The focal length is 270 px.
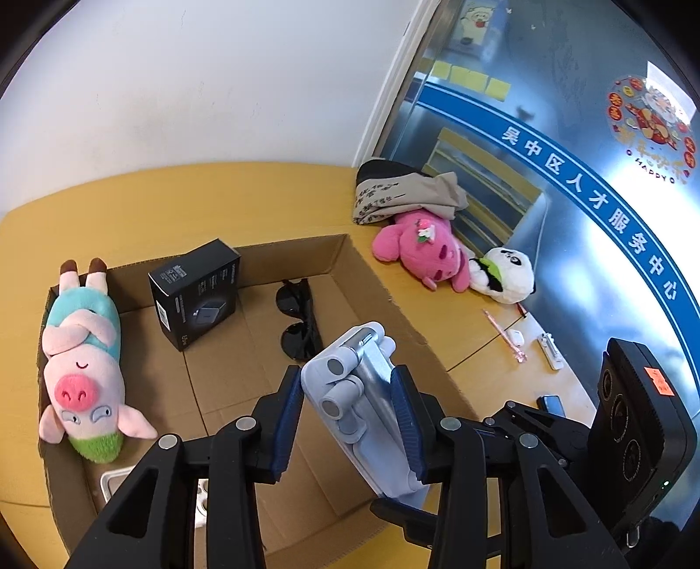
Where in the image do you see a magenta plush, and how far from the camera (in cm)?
(424, 249), 49.9 cm

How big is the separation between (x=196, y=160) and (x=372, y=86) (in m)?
0.628

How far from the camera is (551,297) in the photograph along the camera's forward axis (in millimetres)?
614

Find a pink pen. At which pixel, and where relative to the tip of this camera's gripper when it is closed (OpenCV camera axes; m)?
[504,335], offset (0.355, 0.040, 0.394)

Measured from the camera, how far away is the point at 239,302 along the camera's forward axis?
14.36 inches

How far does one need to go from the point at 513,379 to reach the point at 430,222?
360mm

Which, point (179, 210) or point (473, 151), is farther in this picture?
point (473, 151)

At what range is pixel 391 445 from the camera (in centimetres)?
11.9

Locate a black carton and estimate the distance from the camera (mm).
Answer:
[197,293], 255 mm

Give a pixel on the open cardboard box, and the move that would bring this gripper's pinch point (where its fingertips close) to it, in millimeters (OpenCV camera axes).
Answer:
(357, 281), offset (18, -66, 278)

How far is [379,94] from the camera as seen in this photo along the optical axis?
73.9 cm

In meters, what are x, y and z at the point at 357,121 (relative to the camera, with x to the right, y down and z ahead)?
(0.040, -0.639, 0.799)

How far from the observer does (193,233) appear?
469 millimetres

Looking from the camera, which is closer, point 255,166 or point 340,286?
point 340,286

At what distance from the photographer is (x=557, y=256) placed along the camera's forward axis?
1.886ft

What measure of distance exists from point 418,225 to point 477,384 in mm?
318

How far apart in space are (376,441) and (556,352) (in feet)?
2.207

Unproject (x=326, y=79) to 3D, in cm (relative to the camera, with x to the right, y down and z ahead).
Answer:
(-6.2, -68.4, 61.6)

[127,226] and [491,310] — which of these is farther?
[491,310]

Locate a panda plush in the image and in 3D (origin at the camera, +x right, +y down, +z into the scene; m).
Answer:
(504, 274), at (0.377, -0.065, 0.559)

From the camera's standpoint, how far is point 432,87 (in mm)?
699

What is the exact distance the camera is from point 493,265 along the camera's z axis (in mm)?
582

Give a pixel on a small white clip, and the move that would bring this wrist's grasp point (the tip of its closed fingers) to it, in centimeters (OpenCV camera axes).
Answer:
(550, 349), offset (53.0, 9.1, 41.0)
